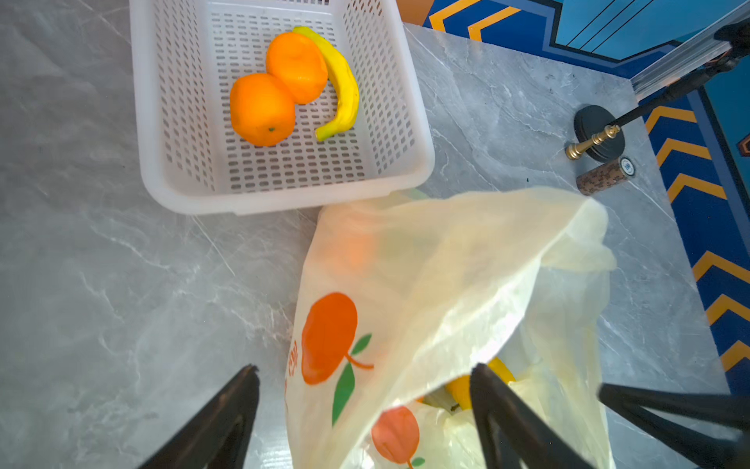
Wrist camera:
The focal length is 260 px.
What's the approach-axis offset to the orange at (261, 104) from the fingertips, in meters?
Approx. 0.246 meters.

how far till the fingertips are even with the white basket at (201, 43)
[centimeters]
Approx. 33.7 centimeters.

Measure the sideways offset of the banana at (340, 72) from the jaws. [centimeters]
3.7 centimeters left.

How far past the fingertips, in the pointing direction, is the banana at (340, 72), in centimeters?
Approx. 34.9 centimeters.

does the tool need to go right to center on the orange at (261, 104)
No.

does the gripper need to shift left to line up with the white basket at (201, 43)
Yes.

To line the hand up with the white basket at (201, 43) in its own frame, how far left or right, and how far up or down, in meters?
0.210 meters left, then 0.136 meters up.

